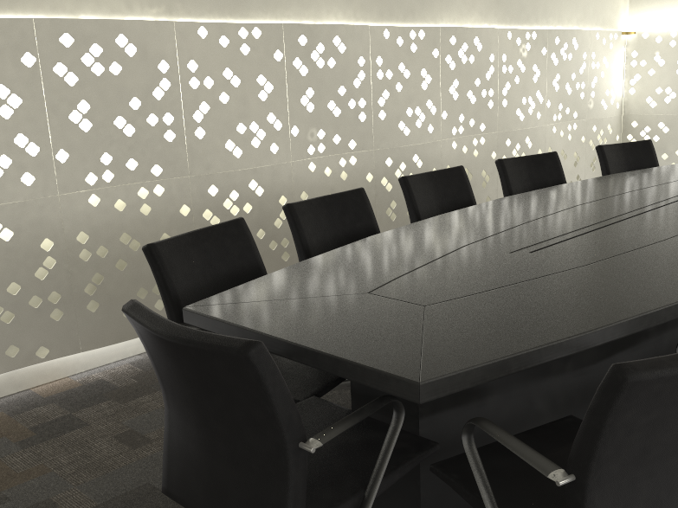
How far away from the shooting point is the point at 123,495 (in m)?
2.26

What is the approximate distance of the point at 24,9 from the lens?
292 centimetres

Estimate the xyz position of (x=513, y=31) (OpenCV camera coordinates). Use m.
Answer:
(1.15, -1.46, 5.04)

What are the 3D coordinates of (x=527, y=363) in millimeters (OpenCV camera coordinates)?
(361, 210, 1450)

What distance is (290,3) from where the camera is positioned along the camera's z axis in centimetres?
378

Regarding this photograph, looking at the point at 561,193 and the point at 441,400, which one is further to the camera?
the point at 561,193

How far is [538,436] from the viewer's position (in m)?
1.66

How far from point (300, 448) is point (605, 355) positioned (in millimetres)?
1059

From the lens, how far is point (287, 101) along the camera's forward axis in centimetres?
377

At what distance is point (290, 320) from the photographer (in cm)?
169

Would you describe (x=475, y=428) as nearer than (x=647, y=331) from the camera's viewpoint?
Yes

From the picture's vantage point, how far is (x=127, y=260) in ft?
10.8

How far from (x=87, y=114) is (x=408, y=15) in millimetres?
2058

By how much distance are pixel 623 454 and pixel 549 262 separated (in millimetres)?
950

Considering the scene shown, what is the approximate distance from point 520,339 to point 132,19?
2385 millimetres

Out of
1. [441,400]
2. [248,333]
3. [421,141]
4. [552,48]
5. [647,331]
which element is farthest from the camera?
[552,48]

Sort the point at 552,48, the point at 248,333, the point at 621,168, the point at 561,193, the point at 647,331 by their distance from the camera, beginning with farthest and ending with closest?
the point at 552,48
the point at 621,168
the point at 561,193
the point at 647,331
the point at 248,333

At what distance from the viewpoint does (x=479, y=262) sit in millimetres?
2112

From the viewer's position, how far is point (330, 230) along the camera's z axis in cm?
274

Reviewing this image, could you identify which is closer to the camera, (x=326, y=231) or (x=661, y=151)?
(x=326, y=231)

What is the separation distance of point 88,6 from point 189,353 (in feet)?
7.18

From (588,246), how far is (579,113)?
383cm

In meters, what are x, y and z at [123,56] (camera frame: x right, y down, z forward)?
(-0.86, -0.79, 3.14)
